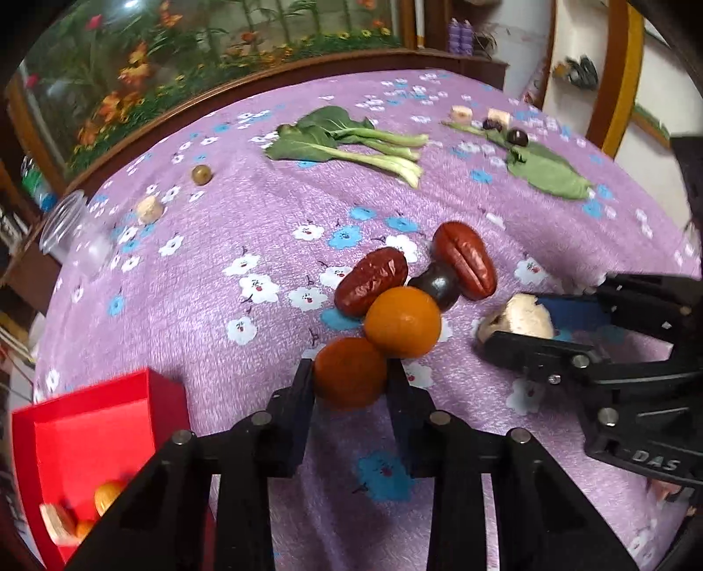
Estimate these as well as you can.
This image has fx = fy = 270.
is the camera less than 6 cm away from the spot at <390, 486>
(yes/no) No.
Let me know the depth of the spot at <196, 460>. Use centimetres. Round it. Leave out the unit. 6
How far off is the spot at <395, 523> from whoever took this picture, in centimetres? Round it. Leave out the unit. 9
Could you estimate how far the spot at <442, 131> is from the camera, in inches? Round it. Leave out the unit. 11
